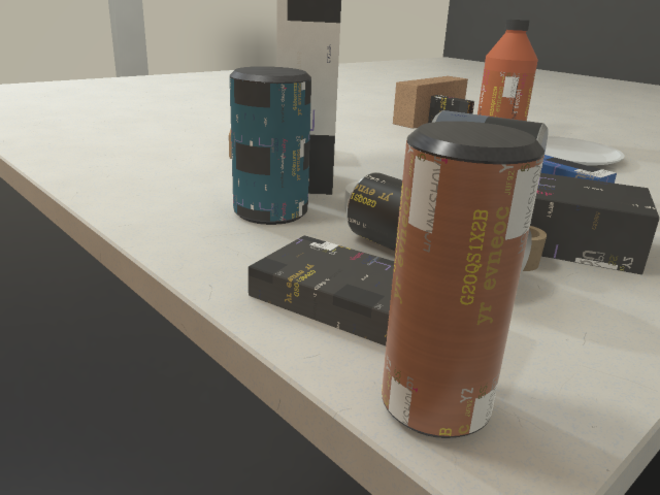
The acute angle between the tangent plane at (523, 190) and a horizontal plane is 90 degrees.
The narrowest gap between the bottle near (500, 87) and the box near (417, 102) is 3.1 in.
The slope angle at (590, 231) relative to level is 90 degrees.
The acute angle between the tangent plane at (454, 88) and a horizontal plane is 90 degrees.
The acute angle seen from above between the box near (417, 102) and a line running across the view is 46 degrees.
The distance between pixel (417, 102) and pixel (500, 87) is 5.0 in.
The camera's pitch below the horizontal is 24 degrees.
